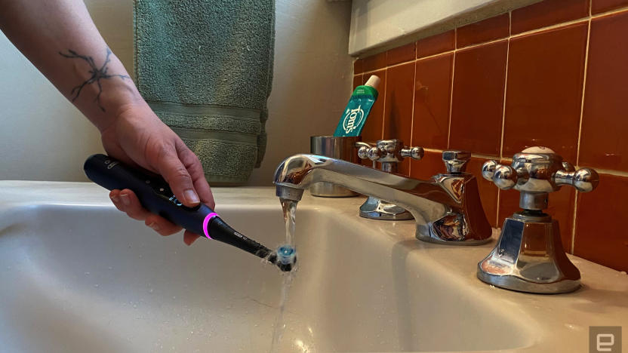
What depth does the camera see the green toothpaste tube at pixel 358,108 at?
Close to 48.6 in.

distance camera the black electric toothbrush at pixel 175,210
34.9 in from the camera.

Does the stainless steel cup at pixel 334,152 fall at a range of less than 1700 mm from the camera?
yes

